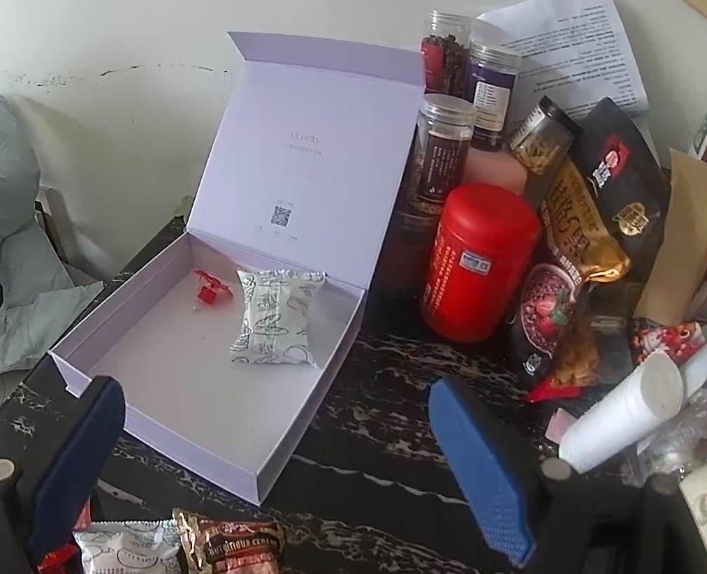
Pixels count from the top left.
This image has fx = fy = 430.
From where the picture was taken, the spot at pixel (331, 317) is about 472 mm away.
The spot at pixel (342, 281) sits 440 mm from the camera.
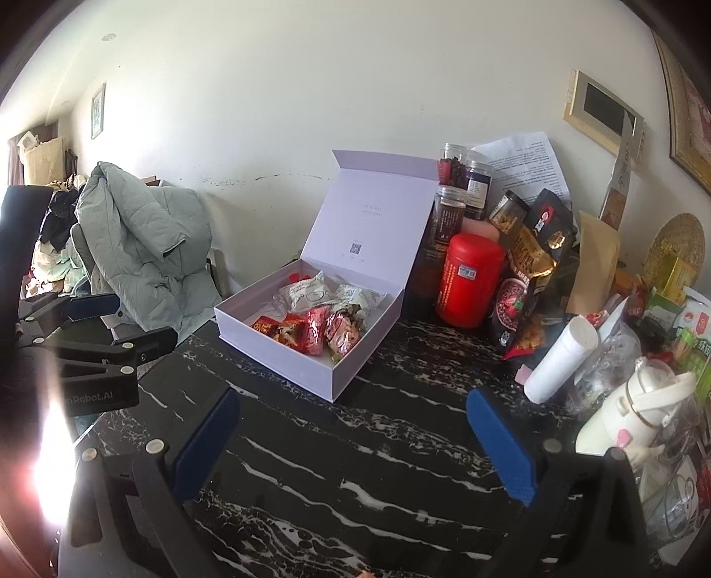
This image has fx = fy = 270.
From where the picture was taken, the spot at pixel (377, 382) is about 364 mm away.
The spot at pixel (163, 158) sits 840 mm from the camera.
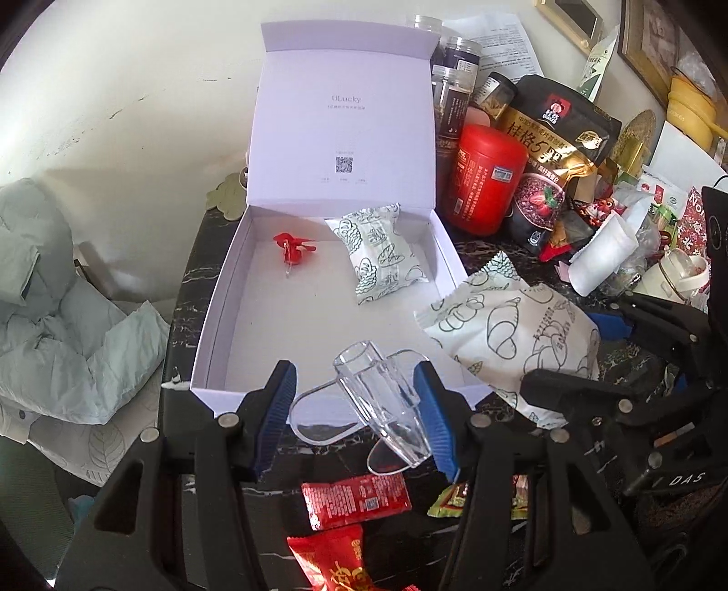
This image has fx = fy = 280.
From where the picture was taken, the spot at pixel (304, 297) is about 285 mm away.
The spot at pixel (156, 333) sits 487 mm from the camera.
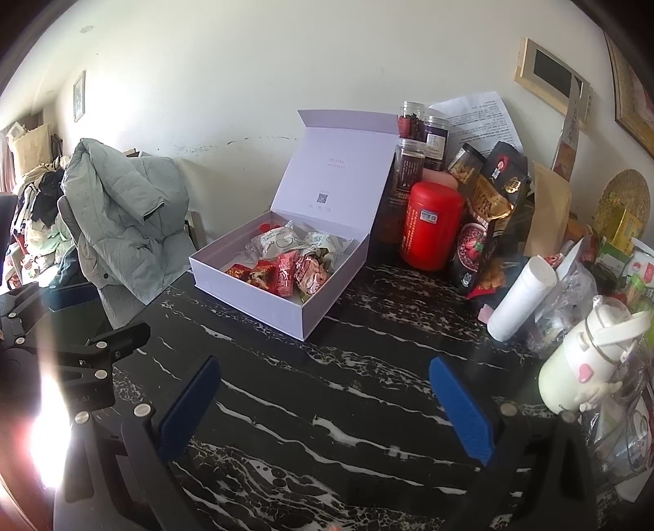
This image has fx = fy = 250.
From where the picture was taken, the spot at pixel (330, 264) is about 378 mm away.
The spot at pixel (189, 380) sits 80 mm from the camera.
